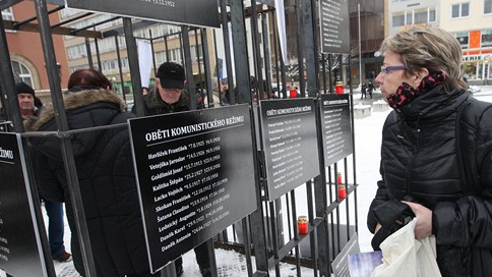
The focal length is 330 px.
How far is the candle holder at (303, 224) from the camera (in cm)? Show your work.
Endpoints: (302, 215), (302, 235)
Actual span: about 13.9 cm
Span in pixels = 235 - 215 = 20 px
Depth = focal length * actual span / span in pixels = 330 * 13.9 / 20 = 229.3 cm
